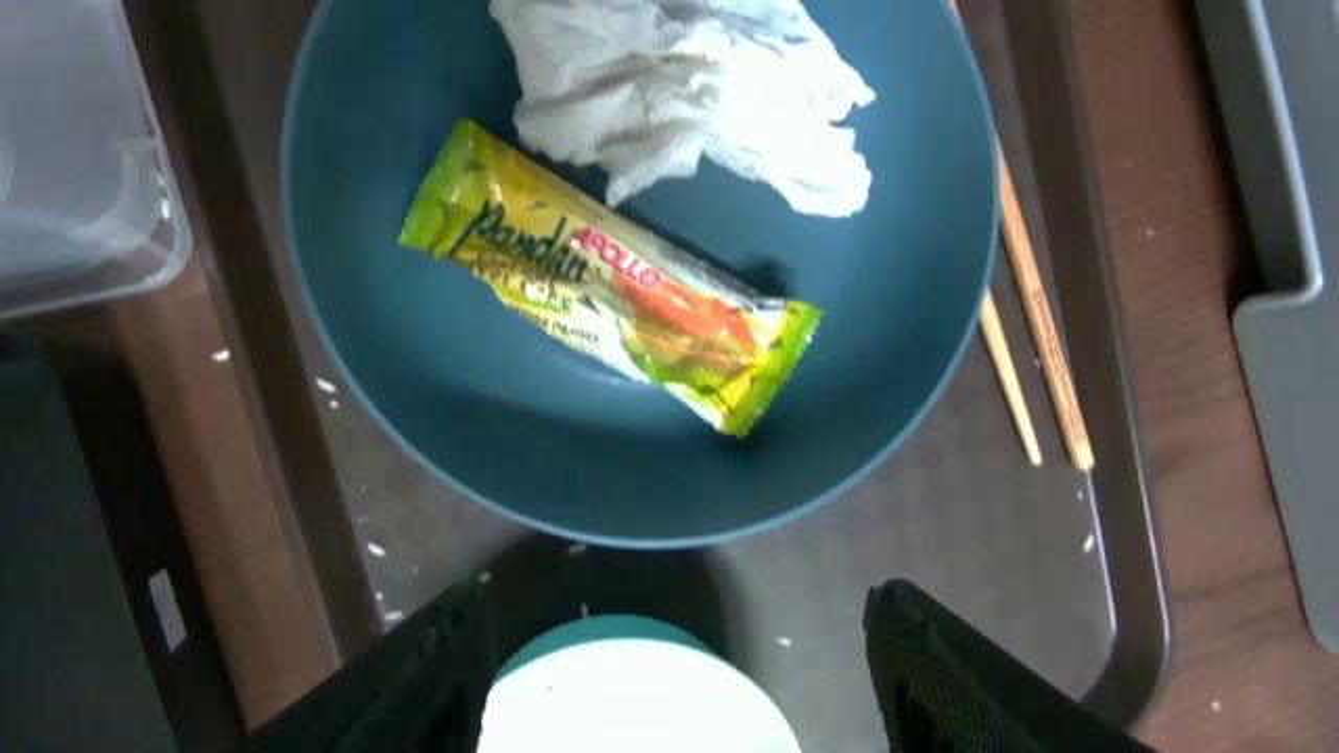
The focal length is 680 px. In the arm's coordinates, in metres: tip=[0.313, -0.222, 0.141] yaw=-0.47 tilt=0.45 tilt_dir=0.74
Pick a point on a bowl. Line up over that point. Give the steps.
Bowl: at (570, 446)
Where the gripper would land: (604, 468)
Offset right in the picture ≈ -0.011 m
Offset up in the picture ≈ 0.007 m
Picture right, in the arm's axes = (cos(yaw), sin(yaw)) = (cos(-0.47), sin(-0.47)) = (0.892, -0.453)
Picture up, in the arm's axes = (-sin(yaw), cos(yaw)) = (0.453, 0.892)
Move = offset right × picture right + offset up × picture up = -0.011 × (0.892, -0.453) + 0.007 × (0.453, 0.892) = (-0.007, 0.011) m
Goal = tip + move = (0.313, -0.222) + (-0.007, 0.011) = (0.306, -0.211) m
Length of the move = √((-0.007)² + 0.011²) = 0.013 m
Lined up already (within 0.02 m)? 0.013 < 0.02, so yes
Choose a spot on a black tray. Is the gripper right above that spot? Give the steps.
Black tray: at (1026, 540)
Where the gripper would land: (604, 468)
Offset right in the picture ≈ 0.167 m
Offset up in the picture ≈ -0.034 m
Picture right, in the arm's axes = (cos(yaw), sin(yaw)) = (cos(-0.47), sin(-0.47)) = (0.892, -0.453)
Picture up, in the arm's axes = (-sin(yaw), cos(yaw)) = (0.453, 0.892)
Move = offset right × picture right + offset up × picture up = 0.167 × (0.892, -0.453) + (-0.034) × (0.453, 0.892) = (0.134, -0.106) m
Goal = tip + move = (0.313, -0.222) + (0.134, -0.106) = (0.447, -0.328) m
Length of the move = √(0.134² + (-0.106)²) = 0.171 m
Lined up (within 0.02 m)? 0.171 ≥ 0.02, so no
